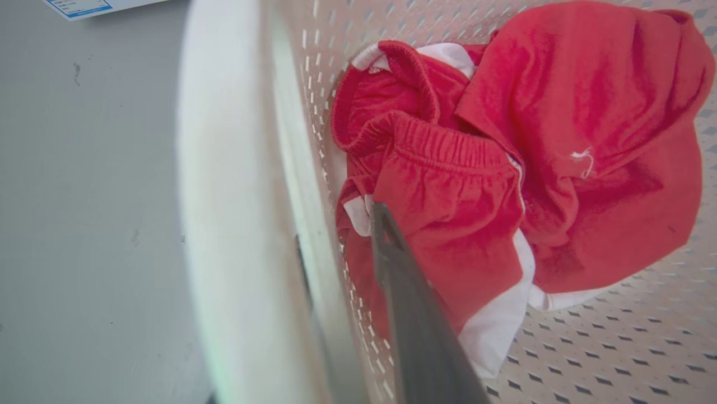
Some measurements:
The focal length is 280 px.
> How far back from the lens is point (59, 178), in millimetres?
398 millimetres.
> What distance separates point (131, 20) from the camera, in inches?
17.1 inches.
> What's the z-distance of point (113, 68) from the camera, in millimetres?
424 millimetres.
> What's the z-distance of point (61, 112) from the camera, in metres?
0.409 metres.
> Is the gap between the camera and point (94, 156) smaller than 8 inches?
No.
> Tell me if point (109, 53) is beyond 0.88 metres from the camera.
No.
